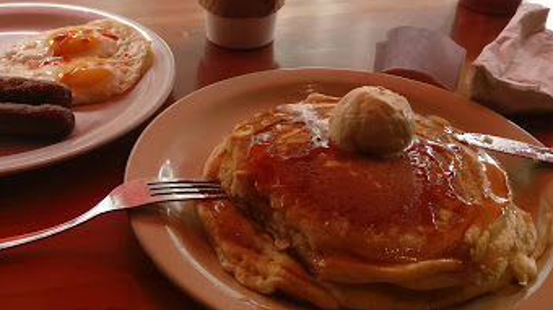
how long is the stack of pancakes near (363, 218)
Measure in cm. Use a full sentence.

The longest measurement of the stack of pancakes near (363, 218) is around 17 cm.

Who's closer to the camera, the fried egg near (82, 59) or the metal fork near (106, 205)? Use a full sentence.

Out of the fried egg near (82, 59) and the metal fork near (106, 205), closest to the camera is the metal fork.

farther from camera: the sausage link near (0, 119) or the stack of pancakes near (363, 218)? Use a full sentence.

In this photo, of the sausage link near (0, 119) and the stack of pancakes near (363, 218), the more distant one is the sausage link.

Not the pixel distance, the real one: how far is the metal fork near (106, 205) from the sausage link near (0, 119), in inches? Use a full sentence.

distance from the metal fork near (106, 205) to the sausage link near (0, 119) is roughly 4 in

